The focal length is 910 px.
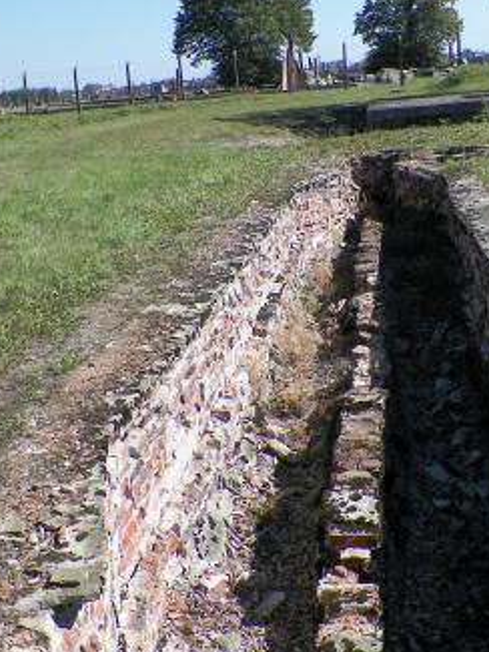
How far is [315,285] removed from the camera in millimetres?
10204

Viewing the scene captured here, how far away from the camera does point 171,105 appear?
2841 cm

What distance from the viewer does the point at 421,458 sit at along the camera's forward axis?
19.7 feet

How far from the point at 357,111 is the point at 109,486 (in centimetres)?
1692

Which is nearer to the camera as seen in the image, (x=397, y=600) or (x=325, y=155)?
(x=397, y=600)

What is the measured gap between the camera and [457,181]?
10418 millimetres

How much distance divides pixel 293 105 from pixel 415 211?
48.8 ft

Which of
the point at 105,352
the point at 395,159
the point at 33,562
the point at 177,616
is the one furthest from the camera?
the point at 395,159

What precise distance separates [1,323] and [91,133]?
58.1 ft

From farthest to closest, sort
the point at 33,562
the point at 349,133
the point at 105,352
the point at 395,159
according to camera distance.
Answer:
1. the point at 349,133
2. the point at 395,159
3. the point at 105,352
4. the point at 33,562

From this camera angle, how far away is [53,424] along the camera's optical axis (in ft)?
14.7

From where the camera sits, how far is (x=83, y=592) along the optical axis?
318 centimetres

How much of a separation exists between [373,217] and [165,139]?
763 cm

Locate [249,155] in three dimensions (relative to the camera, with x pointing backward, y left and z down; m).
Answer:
(-15.26, -0.08, -2.86)

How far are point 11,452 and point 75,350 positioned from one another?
141 centimetres

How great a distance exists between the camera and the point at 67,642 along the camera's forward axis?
303 centimetres

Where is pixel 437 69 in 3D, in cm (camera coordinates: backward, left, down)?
(-4328, -920, -1221)

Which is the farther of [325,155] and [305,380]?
[325,155]

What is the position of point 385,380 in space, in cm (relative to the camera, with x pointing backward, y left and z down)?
(-693, -108, 41)

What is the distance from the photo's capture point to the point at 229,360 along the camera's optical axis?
6.78 m

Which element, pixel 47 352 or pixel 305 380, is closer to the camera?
pixel 47 352

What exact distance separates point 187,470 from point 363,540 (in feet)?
4.03

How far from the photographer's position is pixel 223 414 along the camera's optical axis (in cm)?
623
